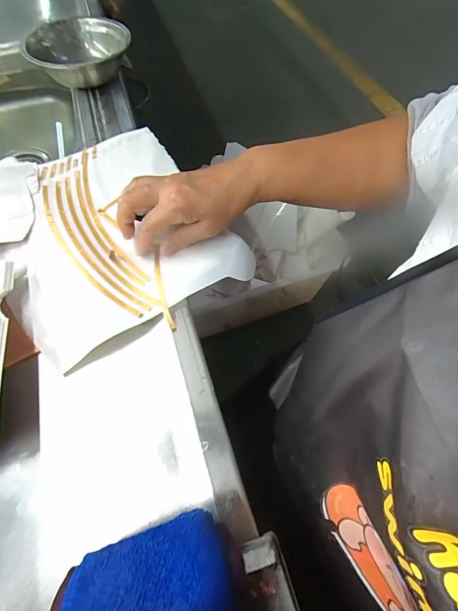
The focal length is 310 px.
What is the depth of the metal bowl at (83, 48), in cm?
51.9
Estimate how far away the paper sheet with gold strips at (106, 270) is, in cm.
36.3
